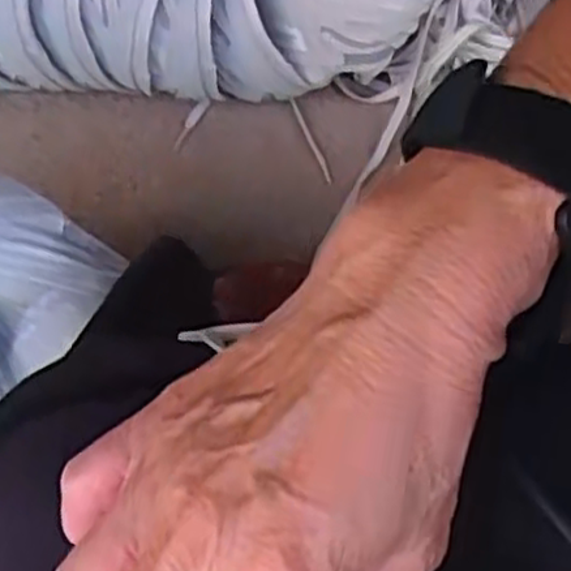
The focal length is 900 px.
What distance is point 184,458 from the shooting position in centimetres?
21.9

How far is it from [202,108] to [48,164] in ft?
0.413

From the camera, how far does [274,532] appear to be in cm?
20.3

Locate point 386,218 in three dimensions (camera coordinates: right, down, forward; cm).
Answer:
(2.6, -1.7, 22.8)

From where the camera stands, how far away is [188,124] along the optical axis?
2.221 feet

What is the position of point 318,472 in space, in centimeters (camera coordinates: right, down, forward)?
(0.8, 4.3, 20.7)

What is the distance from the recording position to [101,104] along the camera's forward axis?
2.280 feet

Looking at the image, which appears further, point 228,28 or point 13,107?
point 13,107

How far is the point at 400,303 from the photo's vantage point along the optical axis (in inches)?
8.52

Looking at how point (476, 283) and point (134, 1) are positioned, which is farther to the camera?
point (134, 1)

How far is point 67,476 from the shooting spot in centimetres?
24.4

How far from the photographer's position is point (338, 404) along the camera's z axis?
212 mm

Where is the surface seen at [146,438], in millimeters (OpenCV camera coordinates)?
(-37, 40, 237)

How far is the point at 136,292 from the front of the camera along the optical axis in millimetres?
402

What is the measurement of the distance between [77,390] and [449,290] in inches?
5.82

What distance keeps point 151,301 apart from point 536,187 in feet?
0.748

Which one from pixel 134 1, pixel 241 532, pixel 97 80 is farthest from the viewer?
pixel 97 80

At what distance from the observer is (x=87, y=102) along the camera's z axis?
2.280 feet

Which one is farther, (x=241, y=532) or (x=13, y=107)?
(x=13, y=107)

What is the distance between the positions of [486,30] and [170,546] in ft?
1.668

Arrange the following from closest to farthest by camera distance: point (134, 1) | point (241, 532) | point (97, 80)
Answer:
point (241, 532), point (134, 1), point (97, 80)

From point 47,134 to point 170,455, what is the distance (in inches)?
20.14

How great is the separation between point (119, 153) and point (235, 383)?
482mm
